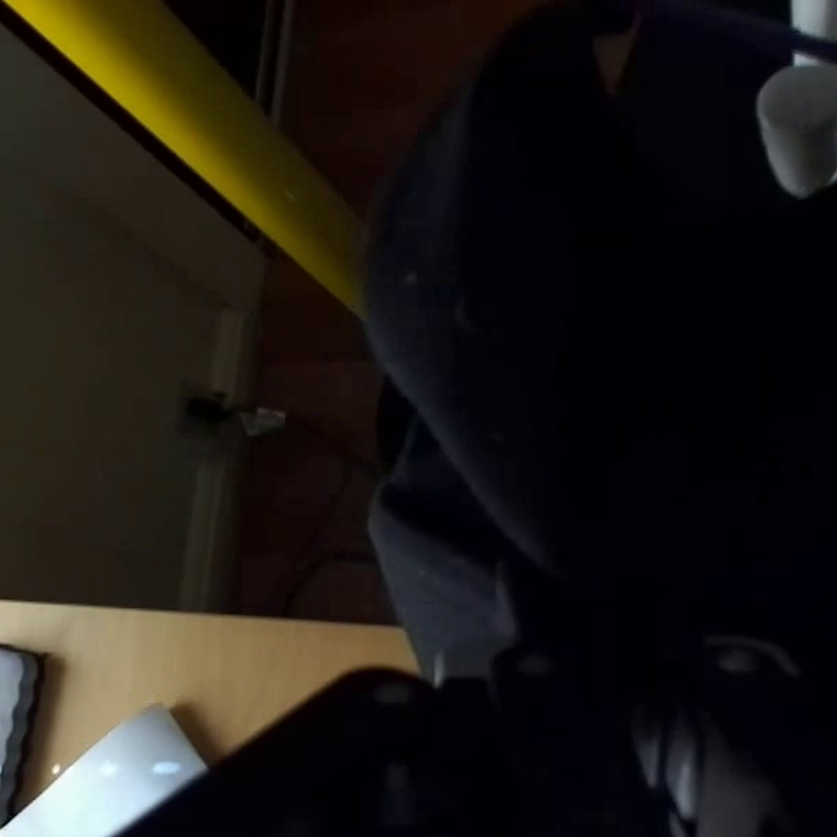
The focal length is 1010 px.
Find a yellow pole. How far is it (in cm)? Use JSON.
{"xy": [124, 39], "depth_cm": 58.9}
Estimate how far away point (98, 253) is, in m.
1.194
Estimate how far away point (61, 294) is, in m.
1.139
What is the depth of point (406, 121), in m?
1.479
